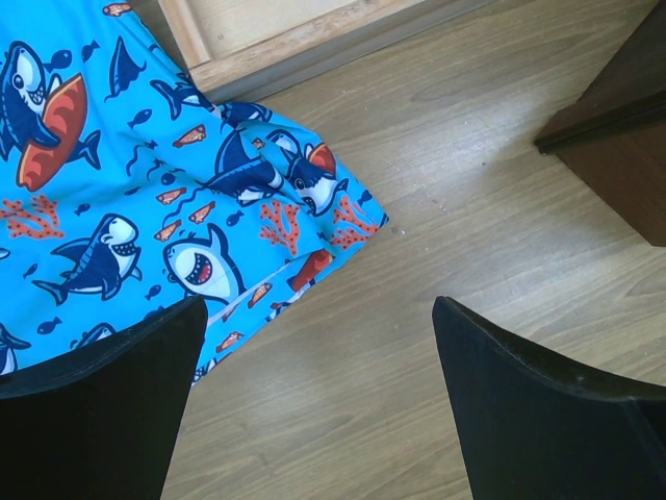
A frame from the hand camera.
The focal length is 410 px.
camera depth of the blue cloth at column 125, row 188 ... 28.9 cm
point column 162, row 125 camera depth ... 25.6 cm
proximity winner point column 325, row 82 vs point column 549, row 420 ... point column 549, row 420
camera depth of point column 58, row 134 ... 26.6 cm
farther item, point column 152, row 394 vs point column 432, row 363 ... point column 432, row 363
point column 393, row 344 camera distance ... 32.5 cm
